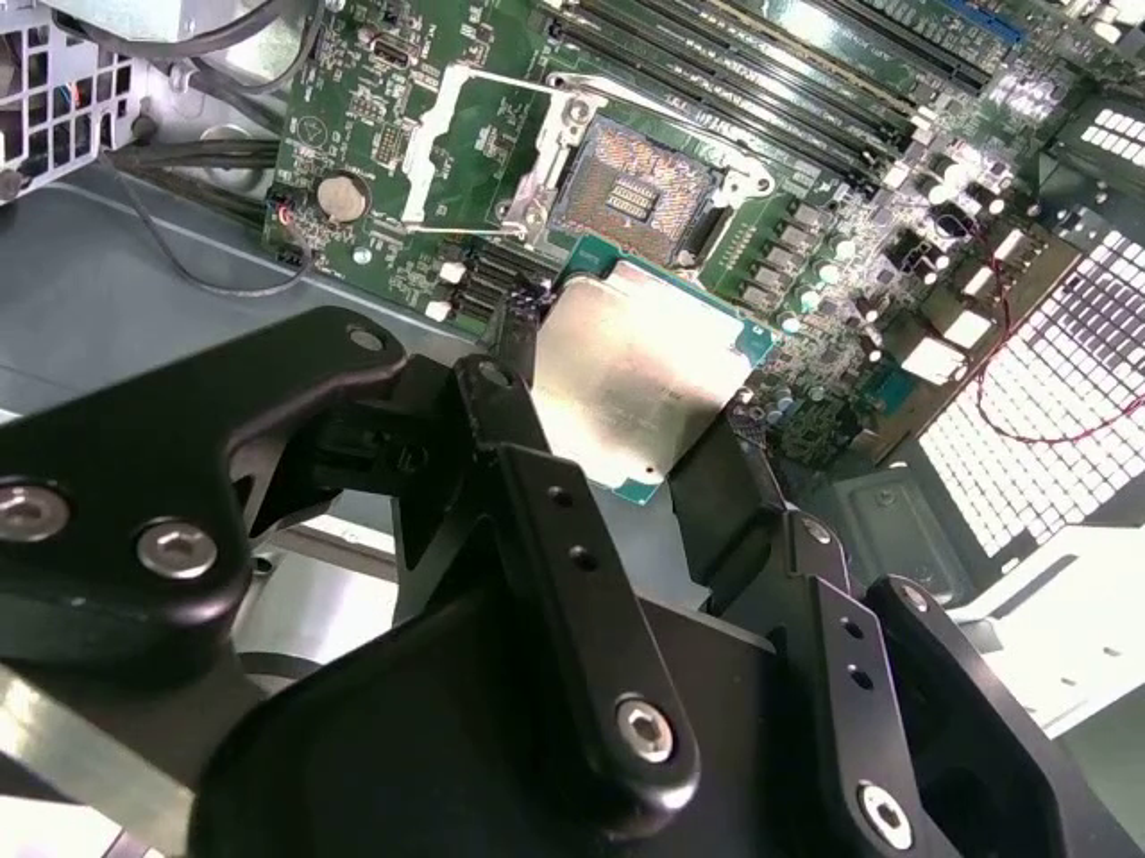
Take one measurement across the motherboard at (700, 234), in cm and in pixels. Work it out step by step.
Actual size: about 32.6 cm
Opposite edges: (265, 234), (1029, 234)
Size in the image = 1029 - 265 = 764 px
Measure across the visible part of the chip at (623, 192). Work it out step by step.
Actual size: about 5.6 cm
Opposite edges: (574, 171), (695, 223)
Size in the image = sqrt((695 - 574)^2 + (223 - 171)^2) = 132 px
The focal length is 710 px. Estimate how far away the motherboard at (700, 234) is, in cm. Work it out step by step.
Depth = focal length * actual size / size in the image = 710 * 32.6 / 764 = 30.3 cm
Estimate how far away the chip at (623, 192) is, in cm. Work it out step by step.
Depth = focal length * actual size / size in the image = 710 * 5.6 / 132 = 30.1 cm
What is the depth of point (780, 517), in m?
0.12
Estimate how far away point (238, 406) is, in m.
0.08
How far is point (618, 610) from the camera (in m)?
0.07
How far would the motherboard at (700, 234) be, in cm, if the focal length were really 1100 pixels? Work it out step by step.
Depth = focal length * actual size / size in the image = 1100 * 32.6 / 764 = 46.9 cm
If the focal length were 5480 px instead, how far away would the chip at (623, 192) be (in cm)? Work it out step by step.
Depth = focal length * actual size / size in the image = 5480 * 5.6 / 132 = 232.5 cm
